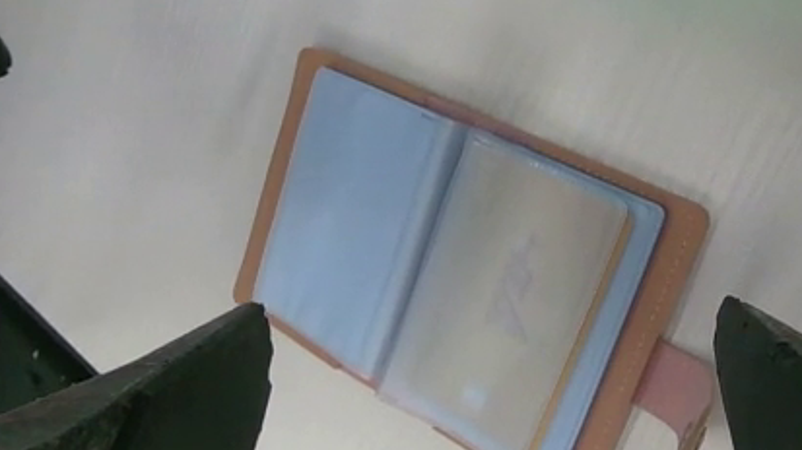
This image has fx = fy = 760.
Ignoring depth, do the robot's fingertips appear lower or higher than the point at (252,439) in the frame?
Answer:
higher
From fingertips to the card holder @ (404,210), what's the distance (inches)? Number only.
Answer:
4.6
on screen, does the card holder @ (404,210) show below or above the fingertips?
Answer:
above
